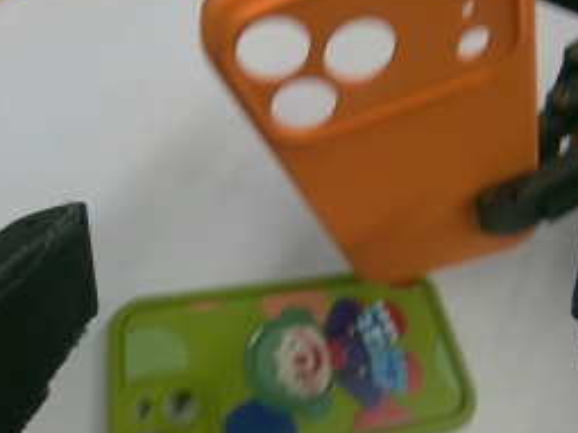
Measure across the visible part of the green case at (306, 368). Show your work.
Physical span ≈ 14.8 cm
Opposite edges: (110, 388), (457, 353)
Span in pixels = √((457 − 110)² + (388 − 353)²) = 349 px
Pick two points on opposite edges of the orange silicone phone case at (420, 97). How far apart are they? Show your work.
Physical span ≈ 8.0 cm
Opposite edges: (238, 101), (532, 95)
Span in pixels = √((532 − 238)² + (101 − 95)²) = 294 px
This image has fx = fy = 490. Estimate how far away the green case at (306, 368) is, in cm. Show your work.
Depth = focal length × physical span / span in pixels = 490 × 14.8 / 349 = 20.8 cm
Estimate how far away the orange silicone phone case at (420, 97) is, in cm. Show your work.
Depth = focal length × physical span / span in pixels = 490 × 8.0 / 294 = 13.3 cm
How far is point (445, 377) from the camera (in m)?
0.215
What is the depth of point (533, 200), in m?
0.159
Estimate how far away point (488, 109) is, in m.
0.136
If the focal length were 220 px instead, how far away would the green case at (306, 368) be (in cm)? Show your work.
Depth = focal length × physical span / span in pixels = 220 × 14.8 / 349 = 9.3 cm
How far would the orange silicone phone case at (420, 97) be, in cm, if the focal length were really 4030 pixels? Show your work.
Depth = focal length × physical span / span in pixels = 4030 × 8.0 / 294 = 109.7 cm
